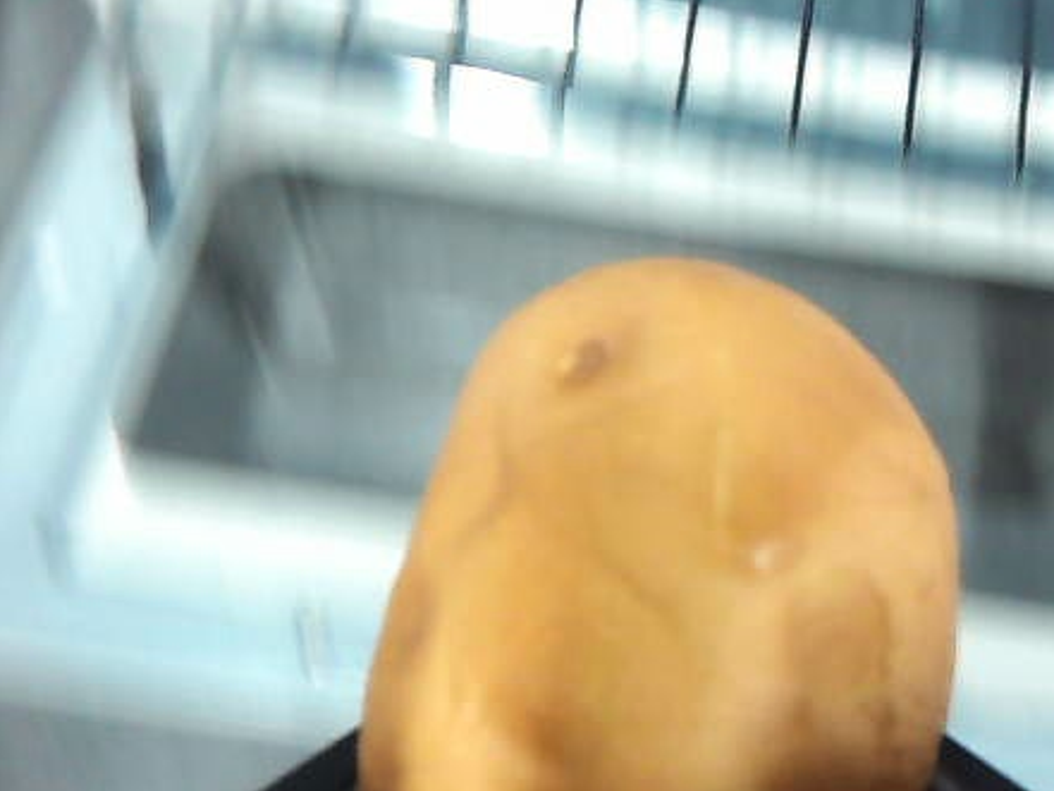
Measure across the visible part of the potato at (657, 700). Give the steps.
Real size ≈ 5.3 cm
Edge pixels: (384, 628), (934, 773)
Apparent size = sqrt((934 - 384)^2 + (773 - 628)^2) = 569 px
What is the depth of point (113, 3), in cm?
26.2
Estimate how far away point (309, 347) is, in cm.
28.4
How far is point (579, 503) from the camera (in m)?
0.086
